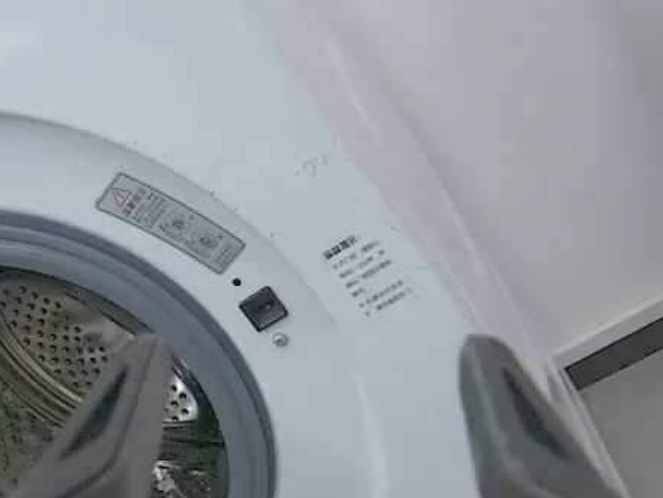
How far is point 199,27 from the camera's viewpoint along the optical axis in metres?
0.363

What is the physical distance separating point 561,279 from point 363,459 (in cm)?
56.4

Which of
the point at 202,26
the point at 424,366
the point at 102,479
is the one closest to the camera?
the point at 102,479

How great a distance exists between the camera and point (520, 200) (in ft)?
3.006

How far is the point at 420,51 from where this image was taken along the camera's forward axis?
0.867 meters

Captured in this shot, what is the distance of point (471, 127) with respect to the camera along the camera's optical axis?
89.0cm

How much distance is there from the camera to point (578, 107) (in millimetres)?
875

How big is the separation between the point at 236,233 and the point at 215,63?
95 millimetres

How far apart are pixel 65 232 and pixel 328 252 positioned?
15.7 cm

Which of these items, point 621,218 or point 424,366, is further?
point 621,218

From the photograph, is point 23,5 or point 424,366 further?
point 424,366

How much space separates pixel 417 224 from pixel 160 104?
15.1 centimetres

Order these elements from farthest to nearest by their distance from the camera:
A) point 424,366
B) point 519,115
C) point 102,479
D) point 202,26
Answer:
point 519,115 → point 424,366 → point 202,26 → point 102,479

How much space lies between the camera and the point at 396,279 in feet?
1.315

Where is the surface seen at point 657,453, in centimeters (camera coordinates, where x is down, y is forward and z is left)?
(23.0, 82.1, -36.7)

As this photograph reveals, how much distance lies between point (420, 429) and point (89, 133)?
25.0 centimetres

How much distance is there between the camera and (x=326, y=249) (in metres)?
0.397

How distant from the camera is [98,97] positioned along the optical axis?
0.378 metres

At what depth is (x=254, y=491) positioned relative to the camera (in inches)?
18.89

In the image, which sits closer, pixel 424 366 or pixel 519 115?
pixel 424 366

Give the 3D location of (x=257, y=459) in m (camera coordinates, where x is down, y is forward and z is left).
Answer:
(0.138, 0.471, 0.048)

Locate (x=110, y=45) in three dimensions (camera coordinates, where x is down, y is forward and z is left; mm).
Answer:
(-100, 369, 109)

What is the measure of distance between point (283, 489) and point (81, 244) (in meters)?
0.206
